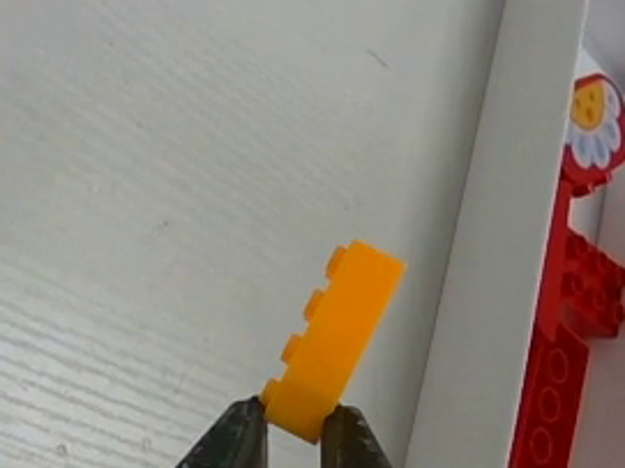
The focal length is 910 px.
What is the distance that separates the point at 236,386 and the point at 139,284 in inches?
1.64

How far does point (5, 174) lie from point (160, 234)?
0.147ft

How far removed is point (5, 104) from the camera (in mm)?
229

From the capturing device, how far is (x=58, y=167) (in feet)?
0.773

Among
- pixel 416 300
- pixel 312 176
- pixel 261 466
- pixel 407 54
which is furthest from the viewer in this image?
pixel 407 54

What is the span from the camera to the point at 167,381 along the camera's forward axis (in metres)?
0.245

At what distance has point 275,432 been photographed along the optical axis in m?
0.266

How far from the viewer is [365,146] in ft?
1.031

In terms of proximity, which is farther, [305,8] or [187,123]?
[305,8]

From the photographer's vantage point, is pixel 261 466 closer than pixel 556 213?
Yes

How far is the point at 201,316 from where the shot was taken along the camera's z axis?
0.841ft

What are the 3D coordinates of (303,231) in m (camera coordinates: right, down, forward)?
(-0.003, 0.000, 0.288)

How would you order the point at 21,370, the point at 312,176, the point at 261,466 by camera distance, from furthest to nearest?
the point at 312,176 > the point at 21,370 > the point at 261,466

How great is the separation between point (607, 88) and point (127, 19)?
0.200 m

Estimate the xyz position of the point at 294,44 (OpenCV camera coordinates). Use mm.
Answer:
(-6, -61, 300)

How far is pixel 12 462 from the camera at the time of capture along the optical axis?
212 millimetres

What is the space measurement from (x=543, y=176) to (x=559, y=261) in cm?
3.3

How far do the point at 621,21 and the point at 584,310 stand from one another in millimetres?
138

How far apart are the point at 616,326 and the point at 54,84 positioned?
0.794 feet

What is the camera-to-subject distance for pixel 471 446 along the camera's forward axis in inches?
10.97

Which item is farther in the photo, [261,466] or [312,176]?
[312,176]

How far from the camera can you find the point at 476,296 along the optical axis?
0.310 m

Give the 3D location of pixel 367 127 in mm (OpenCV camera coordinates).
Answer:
(19, -36, 317)
